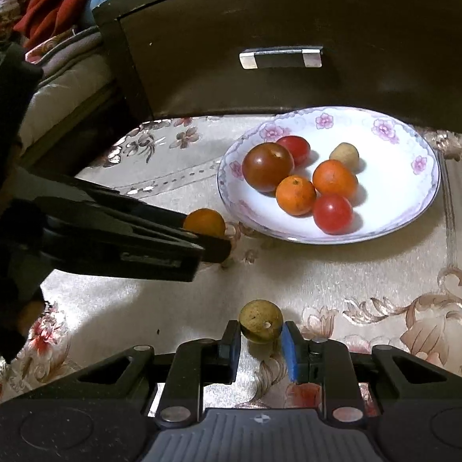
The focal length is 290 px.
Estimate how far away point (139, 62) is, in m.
0.315
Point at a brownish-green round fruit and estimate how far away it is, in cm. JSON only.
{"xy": [261, 319], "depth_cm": 13.4}
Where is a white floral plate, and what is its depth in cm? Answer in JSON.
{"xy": [413, 199], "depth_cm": 19.1}
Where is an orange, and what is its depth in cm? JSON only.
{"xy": [204, 222], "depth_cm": 21.0}
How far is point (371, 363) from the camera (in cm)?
8.4
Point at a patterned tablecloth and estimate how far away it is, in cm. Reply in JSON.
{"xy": [461, 314], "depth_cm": 15.3}
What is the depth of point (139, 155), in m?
0.343
